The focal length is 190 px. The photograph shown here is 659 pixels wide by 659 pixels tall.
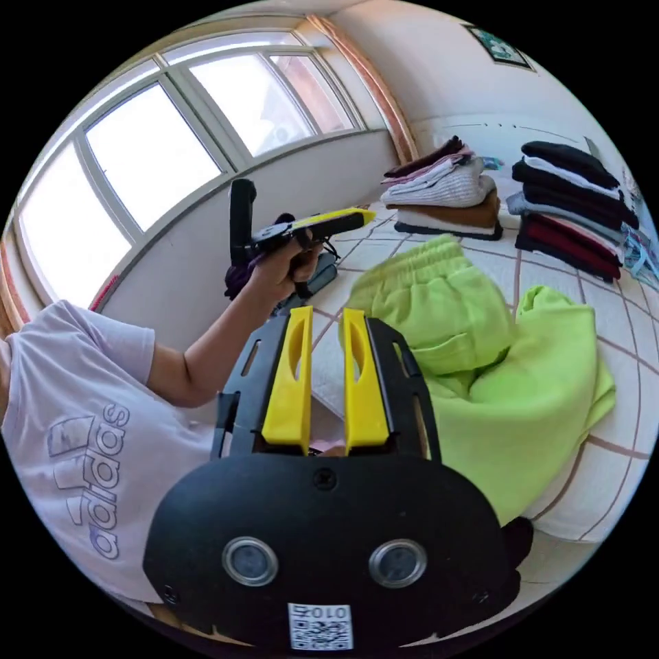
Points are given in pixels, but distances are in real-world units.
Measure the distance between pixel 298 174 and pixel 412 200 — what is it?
0.72 metres

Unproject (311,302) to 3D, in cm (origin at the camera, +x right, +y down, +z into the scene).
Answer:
(-4.9, -8.5, 49.0)

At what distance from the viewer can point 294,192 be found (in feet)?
2.67

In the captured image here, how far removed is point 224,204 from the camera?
0.65 metres

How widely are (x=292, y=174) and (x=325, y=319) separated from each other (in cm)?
88.3

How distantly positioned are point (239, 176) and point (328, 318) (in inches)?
33.04

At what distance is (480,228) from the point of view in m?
0.35

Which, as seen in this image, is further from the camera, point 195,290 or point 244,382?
point 195,290

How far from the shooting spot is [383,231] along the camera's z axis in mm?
603

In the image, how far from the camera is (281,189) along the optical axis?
2.543 feet

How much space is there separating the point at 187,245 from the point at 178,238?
0.05 m

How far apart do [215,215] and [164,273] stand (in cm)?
32.8

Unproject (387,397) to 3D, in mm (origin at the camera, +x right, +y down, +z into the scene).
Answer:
(23, 25, 72)

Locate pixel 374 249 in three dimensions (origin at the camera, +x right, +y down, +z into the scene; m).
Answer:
(0.135, -0.262, 0.545)

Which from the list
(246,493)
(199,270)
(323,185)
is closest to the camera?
(246,493)

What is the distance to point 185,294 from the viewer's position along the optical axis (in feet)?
2.21

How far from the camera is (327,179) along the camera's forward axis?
0.87 meters

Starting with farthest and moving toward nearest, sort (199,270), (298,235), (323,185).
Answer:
1. (323,185)
2. (199,270)
3. (298,235)

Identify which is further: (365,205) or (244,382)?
(365,205)

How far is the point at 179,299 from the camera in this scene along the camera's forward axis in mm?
663

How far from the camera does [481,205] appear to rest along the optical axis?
1.044 ft

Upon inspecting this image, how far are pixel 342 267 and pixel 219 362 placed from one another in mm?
420

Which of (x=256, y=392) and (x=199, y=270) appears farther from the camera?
(x=199, y=270)
